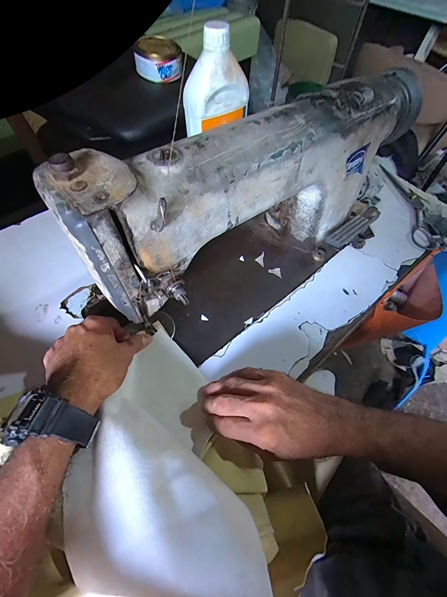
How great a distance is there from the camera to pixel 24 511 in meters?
0.18

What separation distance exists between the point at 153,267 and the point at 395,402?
1.23 meters

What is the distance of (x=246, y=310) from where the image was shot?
39.8 cm

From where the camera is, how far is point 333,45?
1.62 m

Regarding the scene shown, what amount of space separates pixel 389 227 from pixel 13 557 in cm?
62.7

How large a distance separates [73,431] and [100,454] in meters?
0.04

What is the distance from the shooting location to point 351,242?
46.3 cm

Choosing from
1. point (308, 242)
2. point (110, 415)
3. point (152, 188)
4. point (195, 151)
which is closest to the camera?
point (152, 188)

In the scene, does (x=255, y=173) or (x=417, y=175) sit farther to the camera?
(x=417, y=175)

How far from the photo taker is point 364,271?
0.43m

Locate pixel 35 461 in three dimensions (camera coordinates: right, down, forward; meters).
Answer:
(-0.142, 0.122, 0.194)

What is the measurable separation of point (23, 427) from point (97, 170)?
0.667 feet

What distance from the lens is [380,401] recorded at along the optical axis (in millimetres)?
1081

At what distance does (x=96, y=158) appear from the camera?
188 millimetres

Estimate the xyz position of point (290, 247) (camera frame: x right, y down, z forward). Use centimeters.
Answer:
(12.2, -9.2, 46.7)

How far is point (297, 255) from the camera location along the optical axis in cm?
46.0

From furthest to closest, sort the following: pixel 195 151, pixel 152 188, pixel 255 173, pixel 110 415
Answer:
pixel 110 415
pixel 255 173
pixel 195 151
pixel 152 188

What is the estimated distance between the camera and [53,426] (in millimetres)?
208

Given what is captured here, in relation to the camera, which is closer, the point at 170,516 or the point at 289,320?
the point at 170,516

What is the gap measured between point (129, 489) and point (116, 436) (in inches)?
1.83

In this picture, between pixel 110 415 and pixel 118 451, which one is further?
pixel 110 415

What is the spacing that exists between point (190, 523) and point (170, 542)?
1.8 cm

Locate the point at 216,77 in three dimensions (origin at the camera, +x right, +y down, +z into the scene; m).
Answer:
(-0.011, -0.355, 0.413)
